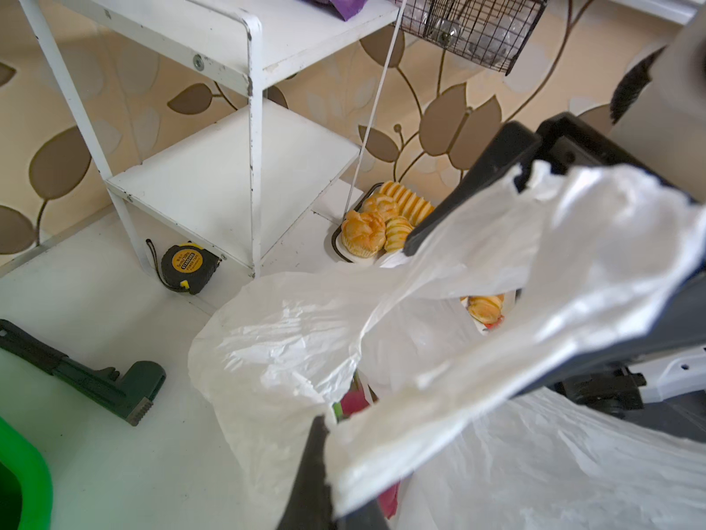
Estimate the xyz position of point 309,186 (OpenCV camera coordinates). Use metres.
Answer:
(-0.059, -0.097, 0.388)

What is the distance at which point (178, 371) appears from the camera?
365mm

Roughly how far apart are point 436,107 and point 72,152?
0.62m

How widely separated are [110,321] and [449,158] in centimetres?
65.2

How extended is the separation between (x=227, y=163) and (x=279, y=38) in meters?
0.20

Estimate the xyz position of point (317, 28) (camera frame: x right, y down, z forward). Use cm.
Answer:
(-2.9, -18.0, 23.9)

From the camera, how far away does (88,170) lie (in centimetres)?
45.1

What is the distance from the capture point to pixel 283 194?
366 millimetres

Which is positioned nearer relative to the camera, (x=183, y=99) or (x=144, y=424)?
(x=144, y=424)

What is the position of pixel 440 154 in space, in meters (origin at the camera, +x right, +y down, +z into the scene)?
(0.182, -0.218, 0.638)

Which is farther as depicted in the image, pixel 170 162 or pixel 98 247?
pixel 98 247

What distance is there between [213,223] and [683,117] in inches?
13.09

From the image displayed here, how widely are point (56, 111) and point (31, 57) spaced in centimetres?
6.1

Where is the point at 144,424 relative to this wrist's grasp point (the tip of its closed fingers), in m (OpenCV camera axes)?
(-0.234, 0.121, 0.230)

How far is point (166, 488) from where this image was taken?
298 millimetres

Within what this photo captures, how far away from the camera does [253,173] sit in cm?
20.7

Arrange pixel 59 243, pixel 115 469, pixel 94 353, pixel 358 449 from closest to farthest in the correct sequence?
pixel 358 449 → pixel 115 469 → pixel 94 353 → pixel 59 243

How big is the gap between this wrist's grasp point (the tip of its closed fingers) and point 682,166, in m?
0.15

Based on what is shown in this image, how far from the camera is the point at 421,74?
566 mm

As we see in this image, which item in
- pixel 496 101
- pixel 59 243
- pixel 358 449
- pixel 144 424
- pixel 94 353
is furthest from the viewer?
pixel 496 101

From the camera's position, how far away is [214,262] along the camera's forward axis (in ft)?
1.46

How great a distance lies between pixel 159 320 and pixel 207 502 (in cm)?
22.1

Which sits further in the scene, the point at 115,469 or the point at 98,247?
the point at 98,247

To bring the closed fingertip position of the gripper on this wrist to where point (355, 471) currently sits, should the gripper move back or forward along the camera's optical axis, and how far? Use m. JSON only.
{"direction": "back", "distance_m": 0.025}

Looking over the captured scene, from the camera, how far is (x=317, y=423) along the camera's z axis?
3.43 inches

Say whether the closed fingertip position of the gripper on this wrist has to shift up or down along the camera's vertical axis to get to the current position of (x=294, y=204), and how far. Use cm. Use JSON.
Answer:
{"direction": "up", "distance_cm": 12.0}

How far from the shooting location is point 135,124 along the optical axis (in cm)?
48.9
